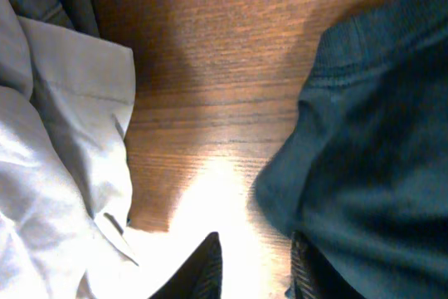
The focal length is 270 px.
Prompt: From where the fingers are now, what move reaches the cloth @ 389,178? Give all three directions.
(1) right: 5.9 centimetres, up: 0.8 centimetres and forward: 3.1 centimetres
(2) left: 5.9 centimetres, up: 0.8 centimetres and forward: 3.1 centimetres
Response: 1

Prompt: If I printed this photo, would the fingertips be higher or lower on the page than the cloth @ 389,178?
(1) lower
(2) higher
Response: 1

